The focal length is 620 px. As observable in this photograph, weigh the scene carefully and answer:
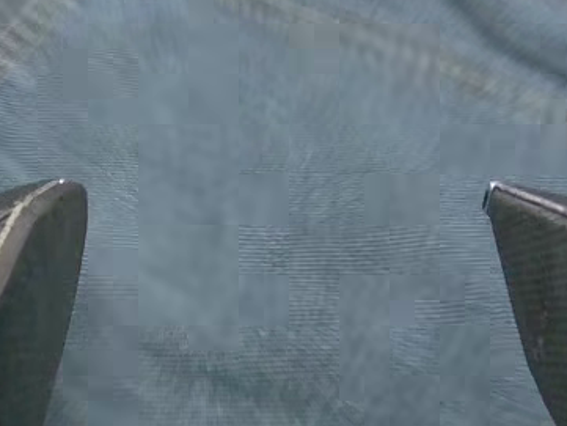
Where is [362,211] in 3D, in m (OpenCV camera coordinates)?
(0.019, 0.000, 0.154)

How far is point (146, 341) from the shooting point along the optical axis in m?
0.132

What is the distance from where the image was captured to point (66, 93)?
15.3cm

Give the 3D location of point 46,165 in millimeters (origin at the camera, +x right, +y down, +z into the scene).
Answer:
(-57, -11, 143)

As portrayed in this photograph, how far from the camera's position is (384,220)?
6.07 inches

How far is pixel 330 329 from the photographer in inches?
5.49

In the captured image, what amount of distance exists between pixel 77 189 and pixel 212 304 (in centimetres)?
5.3

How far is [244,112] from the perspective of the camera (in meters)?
0.161

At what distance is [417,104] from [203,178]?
64 millimetres

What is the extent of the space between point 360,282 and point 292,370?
2.6 cm

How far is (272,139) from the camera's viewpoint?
15.9 cm

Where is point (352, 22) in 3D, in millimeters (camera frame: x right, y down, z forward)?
(19, -54, 176)

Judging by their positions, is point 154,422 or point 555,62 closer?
point 154,422

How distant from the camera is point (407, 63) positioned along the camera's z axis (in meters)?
0.177

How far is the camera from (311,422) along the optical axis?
0.431 ft

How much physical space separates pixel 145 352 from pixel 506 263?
0.075 metres

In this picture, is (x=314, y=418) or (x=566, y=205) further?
(x=314, y=418)

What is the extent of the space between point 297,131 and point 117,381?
76 mm

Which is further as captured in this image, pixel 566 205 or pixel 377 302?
pixel 377 302

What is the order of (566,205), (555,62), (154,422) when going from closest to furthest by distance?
(566,205) < (154,422) < (555,62)

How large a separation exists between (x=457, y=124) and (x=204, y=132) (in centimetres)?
7.0

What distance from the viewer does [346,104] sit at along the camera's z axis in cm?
16.8

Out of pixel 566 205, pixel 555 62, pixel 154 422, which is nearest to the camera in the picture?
pixel 566 205
